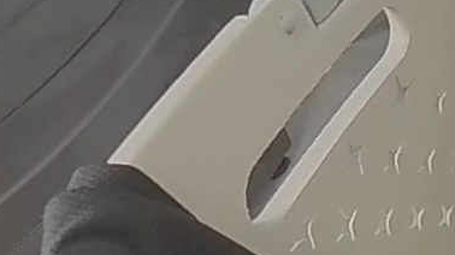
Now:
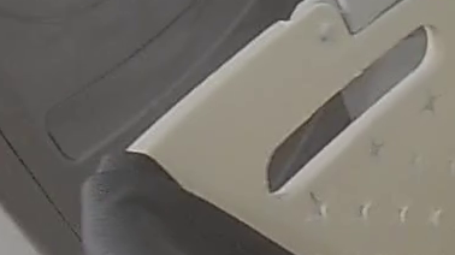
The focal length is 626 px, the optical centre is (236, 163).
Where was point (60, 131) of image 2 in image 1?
out of view
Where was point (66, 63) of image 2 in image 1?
out of view
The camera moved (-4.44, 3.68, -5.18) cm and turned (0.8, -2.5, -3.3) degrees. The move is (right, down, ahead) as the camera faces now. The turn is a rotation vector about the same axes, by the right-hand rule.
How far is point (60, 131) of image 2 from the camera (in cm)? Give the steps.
In image 1: out of view, so can't triangulate
Depth by eye: about 43.0 cm
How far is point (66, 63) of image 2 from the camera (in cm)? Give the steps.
In image 1: out of view, so can't triangulate
Depth by eye: about 42.6 cm
